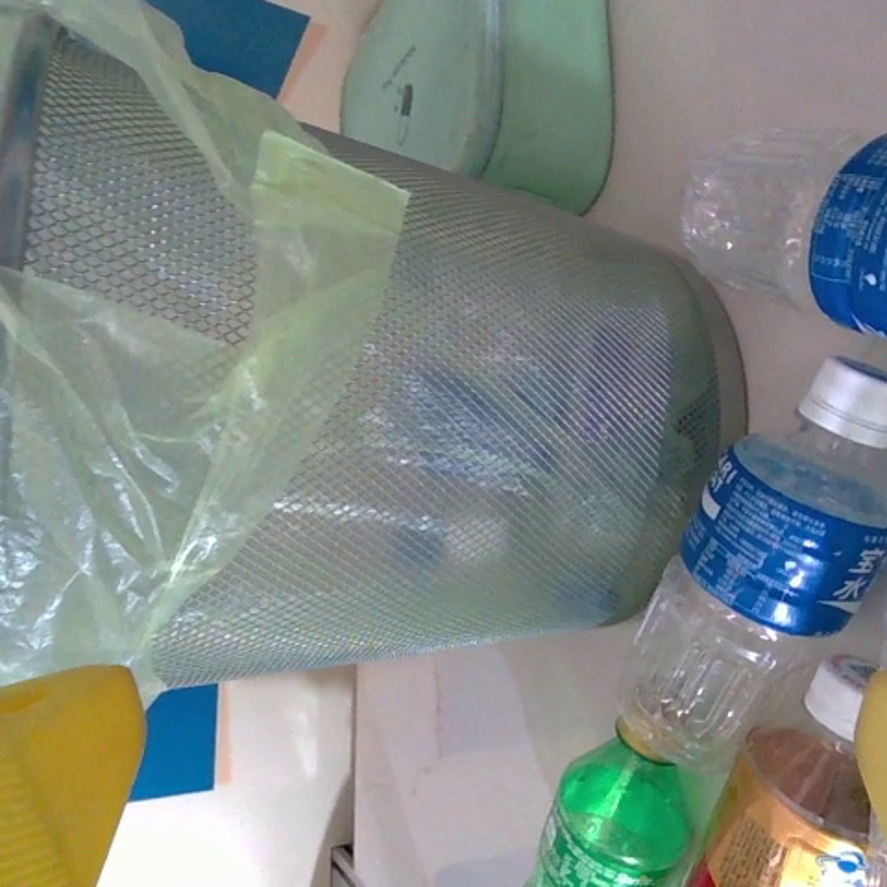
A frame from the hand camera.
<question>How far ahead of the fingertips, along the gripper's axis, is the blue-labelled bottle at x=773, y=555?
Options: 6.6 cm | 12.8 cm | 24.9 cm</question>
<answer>12.8 cm</answer>
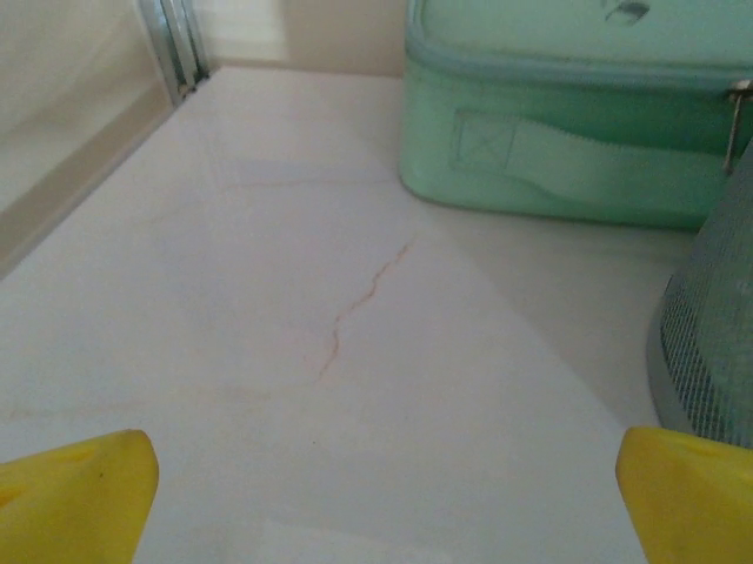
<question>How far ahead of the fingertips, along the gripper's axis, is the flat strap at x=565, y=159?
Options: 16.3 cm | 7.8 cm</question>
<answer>16.3 cm</answer>
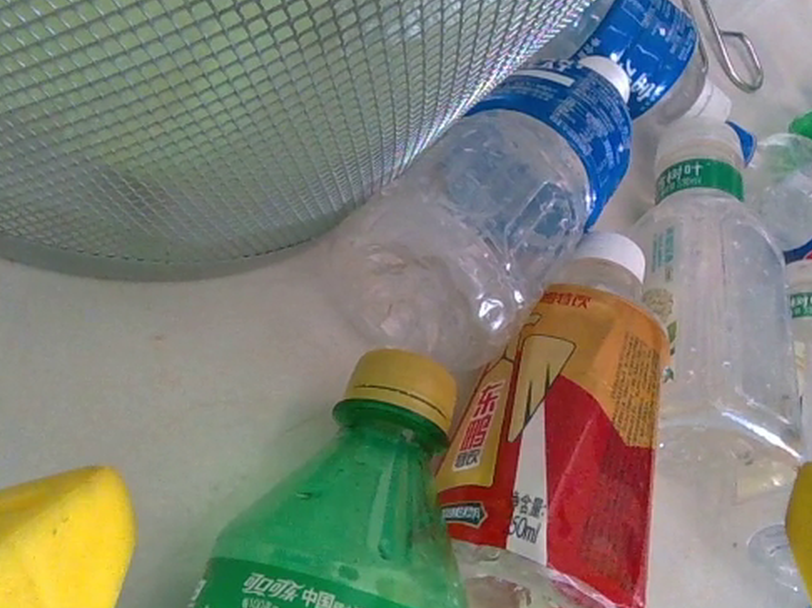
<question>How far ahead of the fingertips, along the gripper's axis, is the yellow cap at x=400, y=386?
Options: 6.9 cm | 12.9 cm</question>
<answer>6.9 cm</answer>
